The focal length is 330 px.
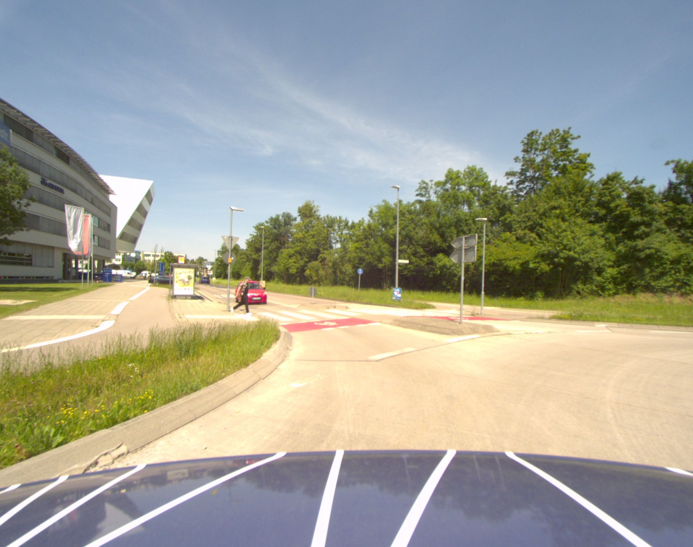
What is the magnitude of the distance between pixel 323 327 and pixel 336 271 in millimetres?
36095

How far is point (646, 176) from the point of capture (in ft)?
74.3

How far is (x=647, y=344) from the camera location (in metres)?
9.49

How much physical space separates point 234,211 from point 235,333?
962cm

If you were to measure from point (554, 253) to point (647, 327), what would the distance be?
12.0 m

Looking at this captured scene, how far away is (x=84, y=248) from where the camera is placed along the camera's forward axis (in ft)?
103

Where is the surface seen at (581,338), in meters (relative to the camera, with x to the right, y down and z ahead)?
(7.38, 2.06, 10.46)

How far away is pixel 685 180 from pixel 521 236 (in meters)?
10.5

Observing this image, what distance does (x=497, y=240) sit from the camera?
1179 inches

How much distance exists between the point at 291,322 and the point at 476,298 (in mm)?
17349

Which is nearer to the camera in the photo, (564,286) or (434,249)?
(564,286)

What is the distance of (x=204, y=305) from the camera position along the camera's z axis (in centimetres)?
1833

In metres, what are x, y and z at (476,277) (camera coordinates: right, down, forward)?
(11.56, 0.35, 29.70)

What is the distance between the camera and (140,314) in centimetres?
1355

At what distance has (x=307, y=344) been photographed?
353 inches

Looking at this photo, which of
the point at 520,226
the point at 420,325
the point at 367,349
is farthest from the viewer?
the point at 520,226

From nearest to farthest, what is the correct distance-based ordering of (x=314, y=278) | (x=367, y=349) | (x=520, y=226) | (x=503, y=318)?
(x=367, y=349) → (x=503, y=318) → (x=520, y=226) → (x=314, y=278)

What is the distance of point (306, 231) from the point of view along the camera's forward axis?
6440cm

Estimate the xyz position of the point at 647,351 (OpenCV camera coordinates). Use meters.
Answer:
(7.58, 1.98, 8.43)

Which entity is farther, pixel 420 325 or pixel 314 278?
pixel 314 278

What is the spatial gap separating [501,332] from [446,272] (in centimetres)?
2059

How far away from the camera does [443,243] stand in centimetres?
3251

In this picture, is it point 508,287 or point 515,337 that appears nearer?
point 515,337
